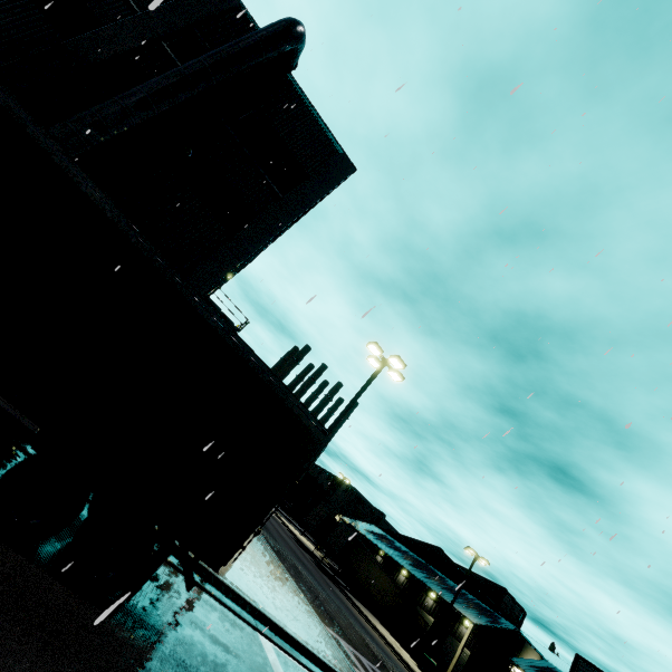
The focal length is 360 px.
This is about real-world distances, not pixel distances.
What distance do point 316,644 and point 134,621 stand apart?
793cm

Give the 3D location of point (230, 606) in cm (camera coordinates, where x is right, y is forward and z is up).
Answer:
(-252, 867, -646)

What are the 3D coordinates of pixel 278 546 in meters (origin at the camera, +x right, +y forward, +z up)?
(-4.00, 25.18, -14.61)

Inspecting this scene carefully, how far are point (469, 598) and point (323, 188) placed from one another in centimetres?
4314

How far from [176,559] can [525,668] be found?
132 ft

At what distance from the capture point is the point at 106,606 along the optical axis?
16.9 feet

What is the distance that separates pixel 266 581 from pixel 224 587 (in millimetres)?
4336

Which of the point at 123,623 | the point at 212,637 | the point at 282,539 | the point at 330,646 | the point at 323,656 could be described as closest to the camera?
the point at 123,623

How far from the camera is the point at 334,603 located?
23732 millimetres

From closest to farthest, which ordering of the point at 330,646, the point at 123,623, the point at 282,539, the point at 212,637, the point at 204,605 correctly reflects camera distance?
1. the point at 123,623
2. the point at 212,637
3. the point at 204,605
4. the point at 330,646
5. the point at 282,539

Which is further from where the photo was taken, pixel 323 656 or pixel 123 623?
pixel 323 656

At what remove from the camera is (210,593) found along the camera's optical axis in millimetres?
8430

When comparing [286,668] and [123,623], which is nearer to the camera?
[123,623]

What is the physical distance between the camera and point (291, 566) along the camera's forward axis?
2237 centimetres

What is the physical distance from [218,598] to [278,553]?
1591cm

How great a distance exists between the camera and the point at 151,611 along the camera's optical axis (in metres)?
5.98

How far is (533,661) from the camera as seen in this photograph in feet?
114

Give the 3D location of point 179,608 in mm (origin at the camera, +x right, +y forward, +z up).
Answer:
(-2940, 6782, -5102)

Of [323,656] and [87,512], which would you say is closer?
[87,512]

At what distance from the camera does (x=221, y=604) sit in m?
8.53

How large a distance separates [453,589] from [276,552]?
27214 millimetres

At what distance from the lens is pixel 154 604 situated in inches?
245

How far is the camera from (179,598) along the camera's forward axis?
23.3 ft
